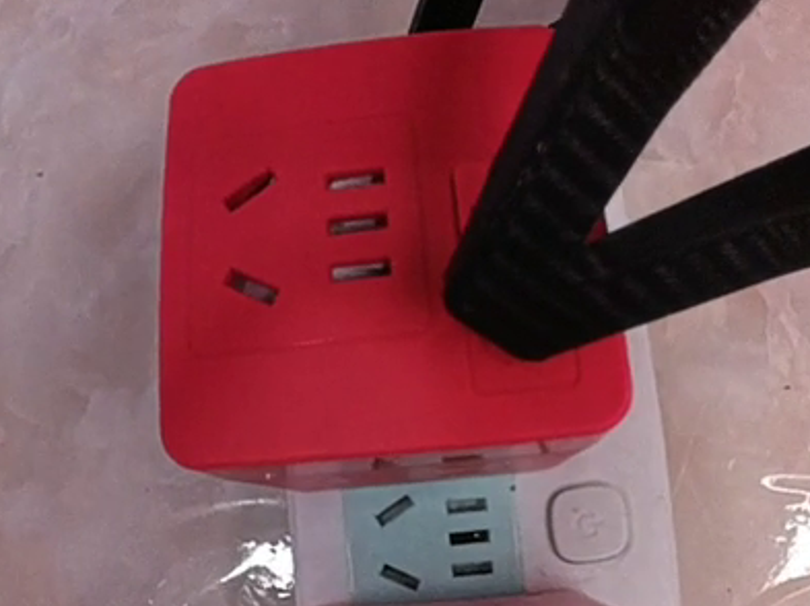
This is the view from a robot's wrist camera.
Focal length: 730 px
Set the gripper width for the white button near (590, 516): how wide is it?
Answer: 1.6 cm.
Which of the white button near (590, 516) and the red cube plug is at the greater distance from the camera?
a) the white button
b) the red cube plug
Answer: a) the white button
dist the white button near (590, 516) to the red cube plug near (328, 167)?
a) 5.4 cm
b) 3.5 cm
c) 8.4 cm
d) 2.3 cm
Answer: c) 8.4 cm
